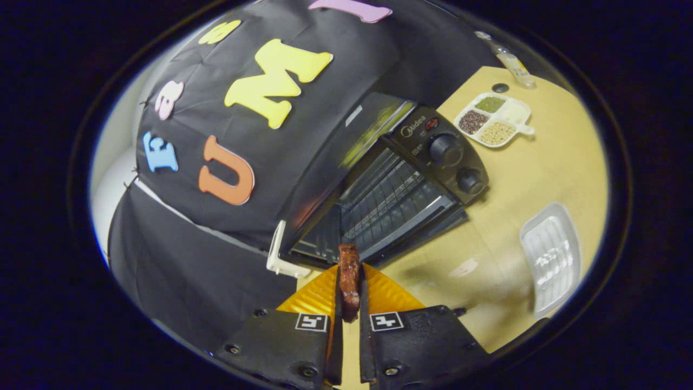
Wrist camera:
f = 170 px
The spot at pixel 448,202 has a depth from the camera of 9.1 in.
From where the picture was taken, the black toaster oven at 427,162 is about 6.6 in away.
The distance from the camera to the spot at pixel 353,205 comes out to 17.2 in.
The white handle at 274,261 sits 20.0 in from the camera.
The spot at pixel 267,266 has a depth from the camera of 20.9 in.
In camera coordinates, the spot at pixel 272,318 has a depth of 2.1 in.
